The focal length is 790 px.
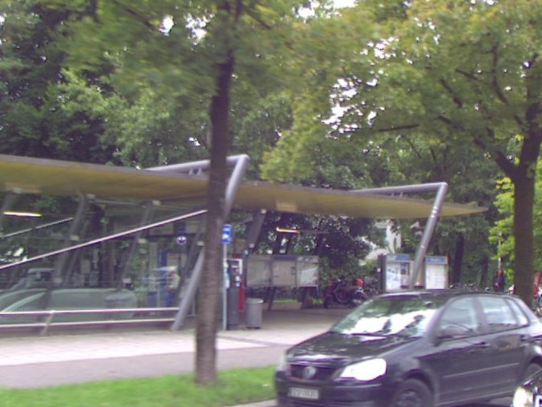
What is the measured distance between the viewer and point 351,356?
799 cm

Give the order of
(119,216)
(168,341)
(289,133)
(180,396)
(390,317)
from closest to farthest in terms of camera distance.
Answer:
(180,396) → (390,317) → (289,133) → (168,341) → (119,216)

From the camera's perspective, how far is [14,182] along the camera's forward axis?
61.7 feet

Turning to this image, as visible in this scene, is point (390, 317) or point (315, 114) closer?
point (390, 317)

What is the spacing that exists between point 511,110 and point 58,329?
10.1 m

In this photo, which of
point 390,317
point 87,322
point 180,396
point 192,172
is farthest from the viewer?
point 192,172

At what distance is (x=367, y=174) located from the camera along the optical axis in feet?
108

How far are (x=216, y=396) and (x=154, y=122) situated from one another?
16876 mm

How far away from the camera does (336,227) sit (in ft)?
115

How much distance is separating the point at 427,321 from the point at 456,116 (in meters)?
6.52

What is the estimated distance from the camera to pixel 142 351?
1390 cm

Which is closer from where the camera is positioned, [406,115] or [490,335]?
[490,335]

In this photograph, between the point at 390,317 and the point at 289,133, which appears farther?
the point at 289,133

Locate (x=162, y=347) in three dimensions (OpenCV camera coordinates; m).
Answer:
(-2.03, 2.59, 14.63)

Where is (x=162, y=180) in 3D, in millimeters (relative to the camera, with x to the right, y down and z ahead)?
(-2671, -523, 19446)

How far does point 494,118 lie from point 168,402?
931 cm

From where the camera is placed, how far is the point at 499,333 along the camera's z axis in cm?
942

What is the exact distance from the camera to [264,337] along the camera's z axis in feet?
55.6

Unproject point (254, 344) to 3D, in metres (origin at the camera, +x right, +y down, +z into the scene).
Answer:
(-0.34, 2.69, 15.69)

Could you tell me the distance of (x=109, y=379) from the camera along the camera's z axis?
33.4 ft

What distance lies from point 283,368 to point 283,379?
0.16m

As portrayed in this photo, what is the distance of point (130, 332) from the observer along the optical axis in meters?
17.3

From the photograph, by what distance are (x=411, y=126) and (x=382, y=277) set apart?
34.5ft
